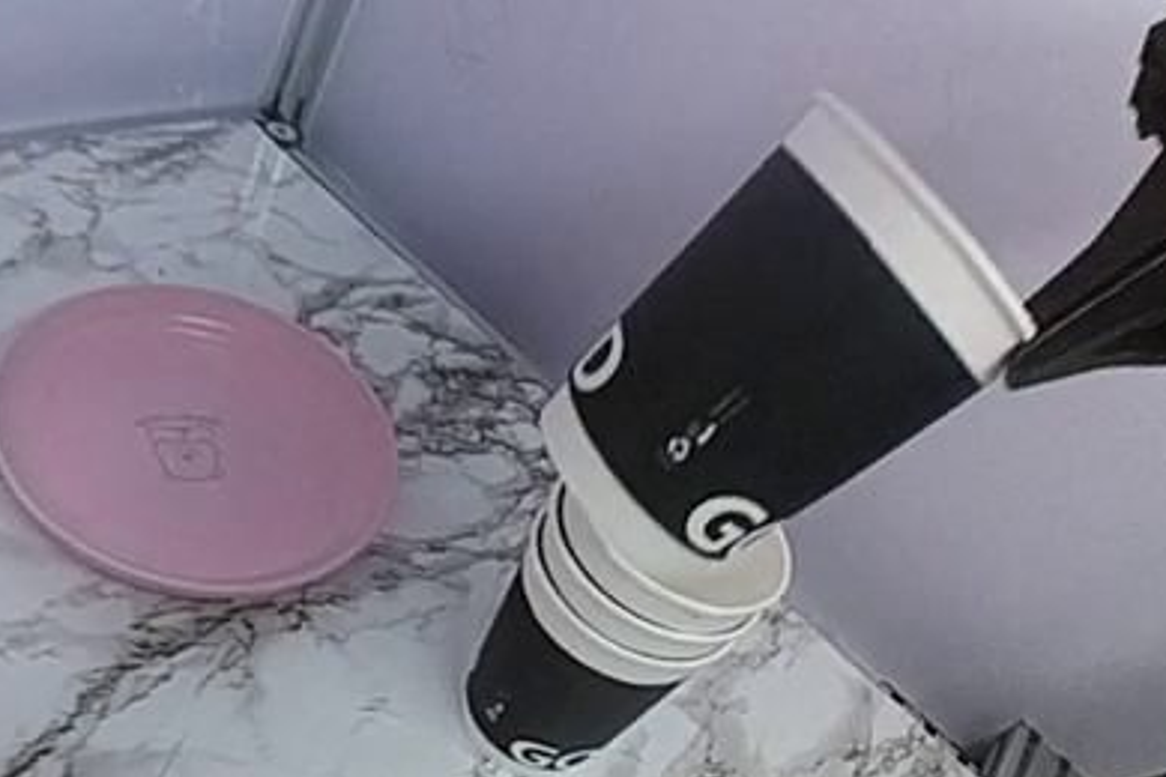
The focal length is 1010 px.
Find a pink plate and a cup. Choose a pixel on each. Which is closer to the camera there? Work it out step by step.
Pink plate: at (177, 434), depth: about 47.0 cm
Cup: at (829, 315), depth: about 19.9 cm
Compare the depths: 19.9 < 47.0
Closer to the camera: cup
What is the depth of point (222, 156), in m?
0.695
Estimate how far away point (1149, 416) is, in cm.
48.5
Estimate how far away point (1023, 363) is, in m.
0.202
